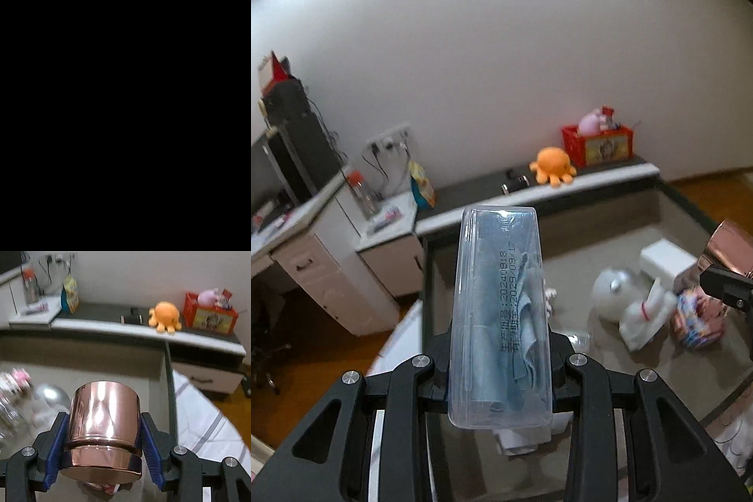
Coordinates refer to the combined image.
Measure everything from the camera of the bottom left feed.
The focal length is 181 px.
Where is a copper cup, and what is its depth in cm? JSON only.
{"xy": [103, 429], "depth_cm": 9.2}
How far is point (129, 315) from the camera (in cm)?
104.2
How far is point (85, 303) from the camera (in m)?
1.21
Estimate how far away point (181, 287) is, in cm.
100.3
